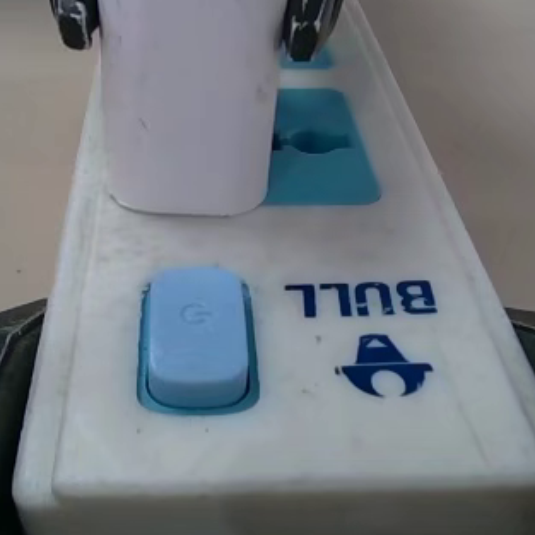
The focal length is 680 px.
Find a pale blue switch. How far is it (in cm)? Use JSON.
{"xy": [194, 323], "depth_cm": 7.3}
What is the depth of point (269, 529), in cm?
6.5
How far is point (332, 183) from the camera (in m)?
0.096
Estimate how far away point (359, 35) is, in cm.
13.9
